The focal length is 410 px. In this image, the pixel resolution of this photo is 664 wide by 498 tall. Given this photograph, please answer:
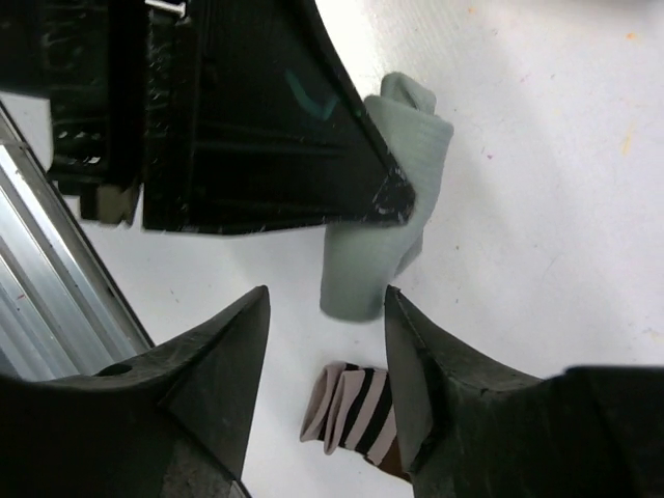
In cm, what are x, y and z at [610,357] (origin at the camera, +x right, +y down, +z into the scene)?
(20.5, 8.4, 30.6)

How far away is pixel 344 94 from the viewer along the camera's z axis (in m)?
0.111

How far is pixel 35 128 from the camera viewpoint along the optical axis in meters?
0.282

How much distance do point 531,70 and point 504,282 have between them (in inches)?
5.85

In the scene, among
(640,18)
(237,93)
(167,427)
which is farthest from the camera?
(640,18)

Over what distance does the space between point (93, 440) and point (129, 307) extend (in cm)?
28.3

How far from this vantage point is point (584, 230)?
29.1 cm

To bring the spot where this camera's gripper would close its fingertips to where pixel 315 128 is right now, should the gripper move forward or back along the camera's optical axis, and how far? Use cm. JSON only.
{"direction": "back", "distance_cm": 3.6}

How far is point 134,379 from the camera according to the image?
69 millimetres

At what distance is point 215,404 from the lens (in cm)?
8.9

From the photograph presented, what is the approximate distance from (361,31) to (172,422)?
271 mm

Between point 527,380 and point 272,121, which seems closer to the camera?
point 527,380

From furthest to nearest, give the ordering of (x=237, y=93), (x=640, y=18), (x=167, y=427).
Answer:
(x=640, y=18) → (x=237, y=93) → (x=167, y=427)

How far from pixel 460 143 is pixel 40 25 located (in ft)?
0.828

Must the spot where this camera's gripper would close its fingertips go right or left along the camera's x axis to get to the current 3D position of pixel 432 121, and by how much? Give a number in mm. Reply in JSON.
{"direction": "right", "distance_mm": 35}

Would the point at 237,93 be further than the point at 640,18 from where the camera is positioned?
No

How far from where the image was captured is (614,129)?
0.280 metres

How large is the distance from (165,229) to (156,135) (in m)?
0.022

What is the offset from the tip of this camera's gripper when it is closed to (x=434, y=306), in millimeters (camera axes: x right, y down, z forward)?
(75, 26, 152)

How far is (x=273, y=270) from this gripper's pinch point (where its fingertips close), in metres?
0.155

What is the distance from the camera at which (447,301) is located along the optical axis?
301 mm

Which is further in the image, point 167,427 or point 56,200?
point 56,200

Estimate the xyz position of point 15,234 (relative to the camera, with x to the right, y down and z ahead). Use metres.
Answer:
(-0.236, -0.009, 0.292)

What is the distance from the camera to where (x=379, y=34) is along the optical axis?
27.2 centimetres

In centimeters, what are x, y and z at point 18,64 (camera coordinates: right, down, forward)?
(-6.6, -3.7, 8.3)

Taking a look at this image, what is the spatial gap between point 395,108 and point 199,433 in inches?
4.25

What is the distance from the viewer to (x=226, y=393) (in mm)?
98
